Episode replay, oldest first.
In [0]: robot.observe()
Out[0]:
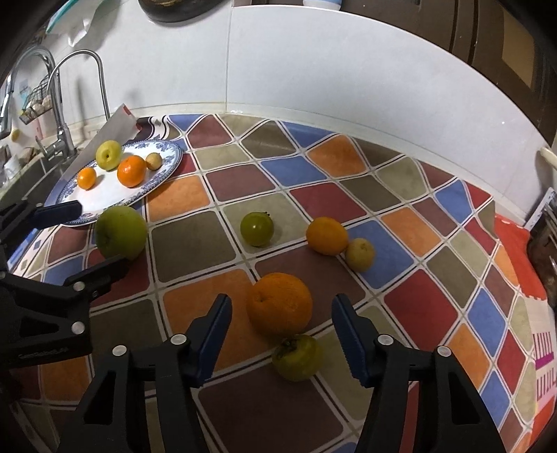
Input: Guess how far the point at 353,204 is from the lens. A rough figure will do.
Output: 9 inches.
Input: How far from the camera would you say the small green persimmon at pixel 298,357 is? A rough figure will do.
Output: I'd say 4 inches.
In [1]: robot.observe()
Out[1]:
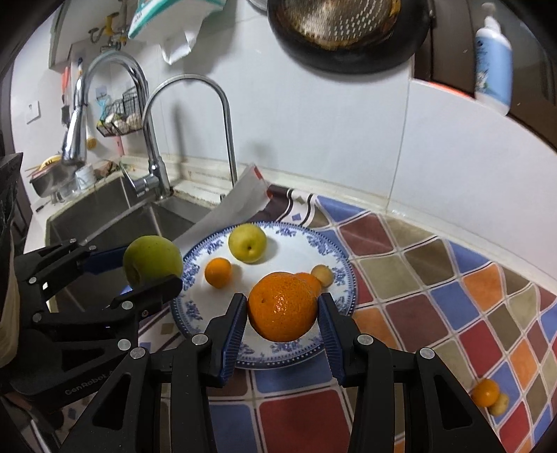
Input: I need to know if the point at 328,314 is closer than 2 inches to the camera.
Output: no
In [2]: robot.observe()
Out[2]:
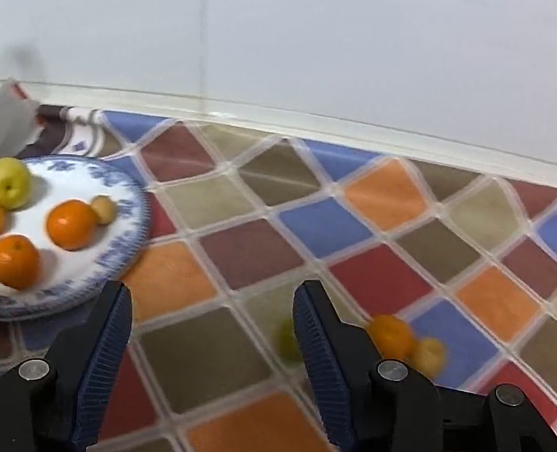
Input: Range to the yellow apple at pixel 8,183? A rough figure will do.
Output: Roughly 12 inches.
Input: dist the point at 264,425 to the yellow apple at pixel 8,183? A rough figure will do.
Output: I'd say 11 inches.
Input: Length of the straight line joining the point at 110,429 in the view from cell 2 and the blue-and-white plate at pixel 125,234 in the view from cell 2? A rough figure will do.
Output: Roughly 6 inches.
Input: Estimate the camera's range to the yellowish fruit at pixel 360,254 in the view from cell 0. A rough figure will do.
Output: Roughly 6 inches.
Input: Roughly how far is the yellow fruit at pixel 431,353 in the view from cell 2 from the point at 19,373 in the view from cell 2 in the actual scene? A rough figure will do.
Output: About 9 inches.
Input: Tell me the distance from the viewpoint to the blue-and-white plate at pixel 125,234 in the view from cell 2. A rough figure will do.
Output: Its depth is about 13 inches.
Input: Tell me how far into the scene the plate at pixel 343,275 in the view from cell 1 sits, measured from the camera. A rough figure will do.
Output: Somewhere near 9 inches.
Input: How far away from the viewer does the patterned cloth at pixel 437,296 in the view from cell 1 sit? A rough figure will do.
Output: It's about 8 inches away.
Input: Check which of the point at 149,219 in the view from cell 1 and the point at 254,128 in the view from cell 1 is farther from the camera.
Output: The point at 149,219 in the view from cell 1 sits farther back.
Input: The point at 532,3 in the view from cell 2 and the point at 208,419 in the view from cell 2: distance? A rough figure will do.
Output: About 17 inches, straight-line.
